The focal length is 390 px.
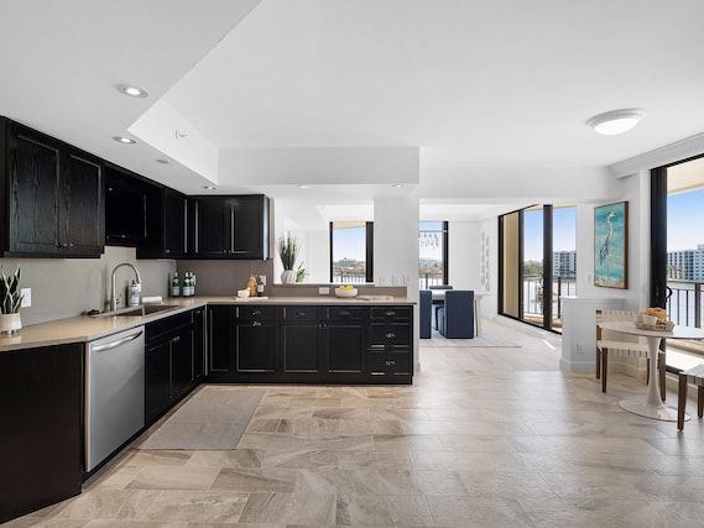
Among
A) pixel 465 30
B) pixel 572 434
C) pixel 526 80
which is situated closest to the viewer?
pixel 465 30

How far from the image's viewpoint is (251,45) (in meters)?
2.14

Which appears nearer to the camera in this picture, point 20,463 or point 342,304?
point 20,463

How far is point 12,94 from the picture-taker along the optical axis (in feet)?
6.52

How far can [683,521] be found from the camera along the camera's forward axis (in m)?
2.14

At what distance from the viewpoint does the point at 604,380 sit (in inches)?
164

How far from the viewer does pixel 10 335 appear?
2.33 metres

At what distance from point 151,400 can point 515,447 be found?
287 cm

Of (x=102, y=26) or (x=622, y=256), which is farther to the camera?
(x=622, y=256)

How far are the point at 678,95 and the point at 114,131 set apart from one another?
4.00 meters

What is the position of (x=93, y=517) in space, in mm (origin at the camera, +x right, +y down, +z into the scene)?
(-1413, 1384, 2073)

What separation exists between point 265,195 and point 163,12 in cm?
336

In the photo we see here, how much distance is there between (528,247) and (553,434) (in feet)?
17.1

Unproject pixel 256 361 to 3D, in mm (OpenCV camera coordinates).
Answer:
(-1076, 1100, 4341)

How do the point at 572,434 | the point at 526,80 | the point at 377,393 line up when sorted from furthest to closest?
the point at 377,393
the point at 572,434
the point at 526,80

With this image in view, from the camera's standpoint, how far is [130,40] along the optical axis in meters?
1.55

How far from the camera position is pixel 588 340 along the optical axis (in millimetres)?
5026

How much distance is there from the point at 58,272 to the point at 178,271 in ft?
6.58

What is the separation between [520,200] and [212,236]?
13.1 ft

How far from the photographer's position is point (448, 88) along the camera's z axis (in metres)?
2.73

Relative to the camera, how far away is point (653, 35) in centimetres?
213

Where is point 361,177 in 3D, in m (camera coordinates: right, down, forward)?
(0.10, -0.92, 4.14)

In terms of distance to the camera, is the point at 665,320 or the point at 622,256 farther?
the point at 622,256
